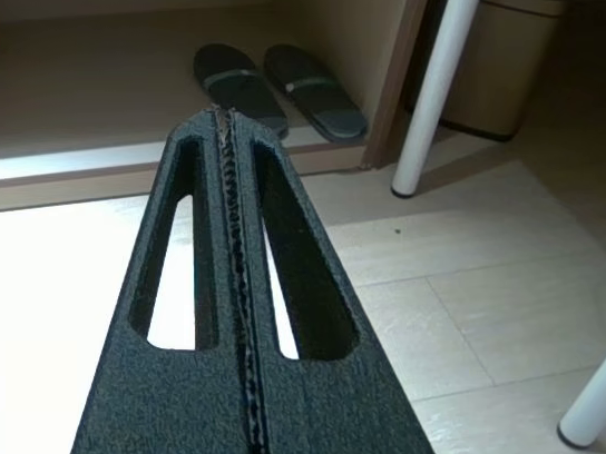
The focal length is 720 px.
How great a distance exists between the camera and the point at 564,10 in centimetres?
127.2

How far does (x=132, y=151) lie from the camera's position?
1.154 meters

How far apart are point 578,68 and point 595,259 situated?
0.573m

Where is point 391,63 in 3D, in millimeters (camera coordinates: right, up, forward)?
(135, 263, 1183)

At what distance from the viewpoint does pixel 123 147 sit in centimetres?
115.4

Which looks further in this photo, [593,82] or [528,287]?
[593,82]

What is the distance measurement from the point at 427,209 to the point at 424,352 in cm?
28.9

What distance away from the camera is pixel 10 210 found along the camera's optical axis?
1091 mm

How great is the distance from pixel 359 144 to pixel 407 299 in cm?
30.3

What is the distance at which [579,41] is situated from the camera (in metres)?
1.724

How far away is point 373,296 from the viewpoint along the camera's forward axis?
43.52 inches

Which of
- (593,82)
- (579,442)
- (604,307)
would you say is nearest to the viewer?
(579,442)

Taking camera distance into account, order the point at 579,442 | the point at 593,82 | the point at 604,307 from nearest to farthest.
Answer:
the point at 579,442 → the point at 604,307 → the point at 593,82

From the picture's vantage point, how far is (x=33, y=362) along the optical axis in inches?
35.97

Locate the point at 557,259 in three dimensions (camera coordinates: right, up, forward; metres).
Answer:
(0.383, -0.048, 1.222)

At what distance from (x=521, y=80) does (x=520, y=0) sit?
15.3 cm

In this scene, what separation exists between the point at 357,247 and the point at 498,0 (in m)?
0.489

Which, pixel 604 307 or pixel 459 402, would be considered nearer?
pixel 459 402

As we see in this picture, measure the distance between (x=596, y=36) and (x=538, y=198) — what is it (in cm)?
63.4

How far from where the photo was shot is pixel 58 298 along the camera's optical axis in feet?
3.253

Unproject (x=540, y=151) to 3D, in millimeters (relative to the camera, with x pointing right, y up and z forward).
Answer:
(422, 141, 1418)

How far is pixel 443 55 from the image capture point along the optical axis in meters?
1.104
